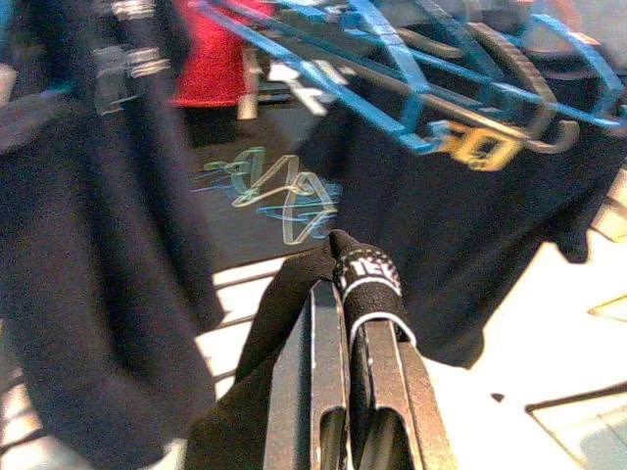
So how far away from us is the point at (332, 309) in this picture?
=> Approx. 8.3 centimetres.
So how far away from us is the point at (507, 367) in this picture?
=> Approx. 104.7 centimetres.
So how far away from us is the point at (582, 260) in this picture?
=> Approx. 60.5 centimetres.
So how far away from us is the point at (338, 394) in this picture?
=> Approx. 6.4 centimetres.
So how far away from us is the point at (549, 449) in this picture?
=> Approx. 91.8 centimetres.
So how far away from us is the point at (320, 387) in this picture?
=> Approx. 6.4 centimetres.
